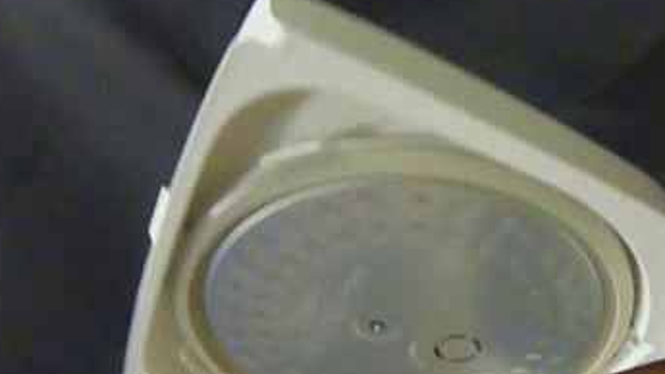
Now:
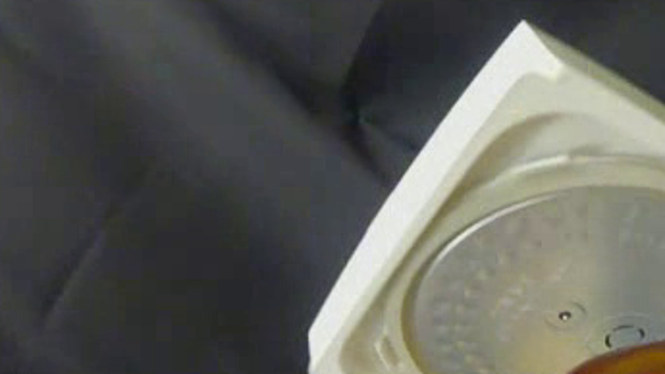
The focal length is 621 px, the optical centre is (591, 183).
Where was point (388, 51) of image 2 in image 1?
hidden
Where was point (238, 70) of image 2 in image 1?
[125, 53]
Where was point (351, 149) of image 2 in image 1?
hidden
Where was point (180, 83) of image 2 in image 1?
[70, 71]
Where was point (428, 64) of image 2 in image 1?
hidden
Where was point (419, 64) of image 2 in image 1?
hidden
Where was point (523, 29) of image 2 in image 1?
out of view
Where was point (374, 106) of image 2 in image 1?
hidden
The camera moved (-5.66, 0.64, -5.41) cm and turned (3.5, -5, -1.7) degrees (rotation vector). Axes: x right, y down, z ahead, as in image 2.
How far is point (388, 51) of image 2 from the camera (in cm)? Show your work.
Match in image 1: hidden, so can't triangulate
Depth ≈ 69.4 cm
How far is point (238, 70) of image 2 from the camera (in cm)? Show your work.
Match in image 1: (125, 53)
Lens distortion: too large to triangulate
Depth ≈ 70.2 cm
